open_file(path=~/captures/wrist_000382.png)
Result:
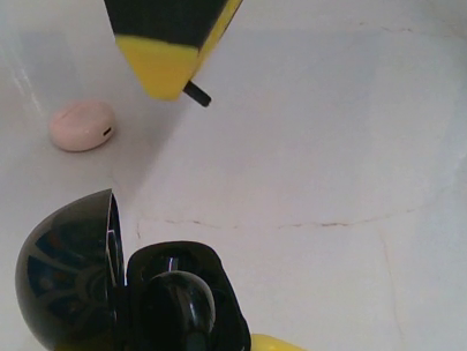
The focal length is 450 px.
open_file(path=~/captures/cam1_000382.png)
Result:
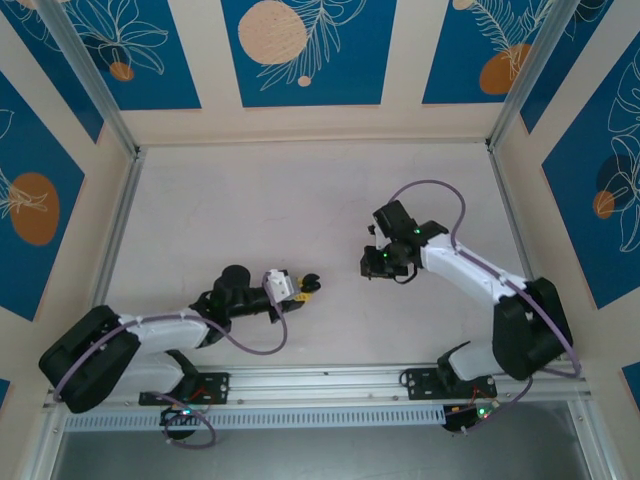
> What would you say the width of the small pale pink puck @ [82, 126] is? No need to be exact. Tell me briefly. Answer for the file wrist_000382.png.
48 mm or so.
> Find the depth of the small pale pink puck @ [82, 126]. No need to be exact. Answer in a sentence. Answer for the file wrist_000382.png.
The small pale pink puck @ [82, 126] sits about 322 mm away.
